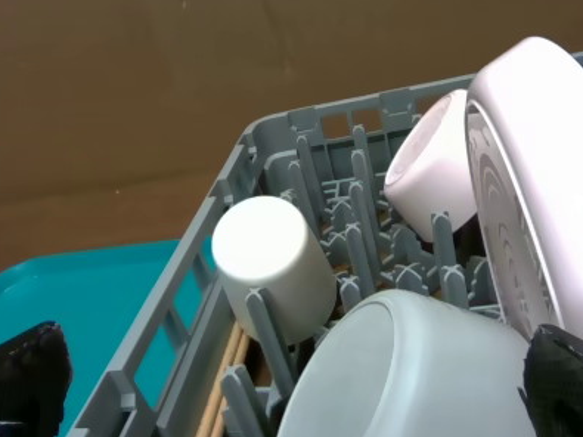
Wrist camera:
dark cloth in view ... No.
